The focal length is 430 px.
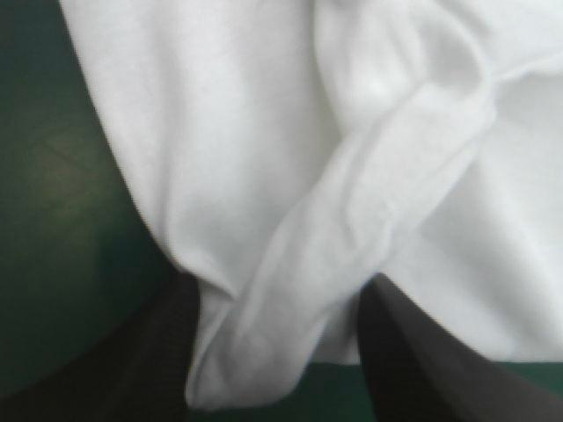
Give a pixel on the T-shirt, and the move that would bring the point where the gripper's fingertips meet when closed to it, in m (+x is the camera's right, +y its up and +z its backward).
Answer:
(264, 133), offset (-0.005, 0.047, 0.004)

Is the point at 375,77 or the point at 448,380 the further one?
the point at 375,77

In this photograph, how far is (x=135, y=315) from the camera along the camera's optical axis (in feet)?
0.304

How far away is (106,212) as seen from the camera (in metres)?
0.124

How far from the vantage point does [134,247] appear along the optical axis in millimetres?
126

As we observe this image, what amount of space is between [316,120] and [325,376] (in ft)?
0.265

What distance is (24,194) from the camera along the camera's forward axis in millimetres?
122

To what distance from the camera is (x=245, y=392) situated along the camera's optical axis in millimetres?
112

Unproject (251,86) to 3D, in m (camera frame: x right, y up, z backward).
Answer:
(-0.007, 0.027, -0.114)

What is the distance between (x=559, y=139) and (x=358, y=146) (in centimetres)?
5.7

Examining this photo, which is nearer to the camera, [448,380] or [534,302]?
[448,380]

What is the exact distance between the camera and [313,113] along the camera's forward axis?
115 mm

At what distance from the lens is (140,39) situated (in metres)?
0.112

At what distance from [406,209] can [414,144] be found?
0.054ft

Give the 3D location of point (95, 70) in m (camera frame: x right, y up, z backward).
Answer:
(-0.047, 0.031, -0.113)

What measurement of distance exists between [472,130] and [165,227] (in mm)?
82

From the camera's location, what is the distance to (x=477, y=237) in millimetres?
120
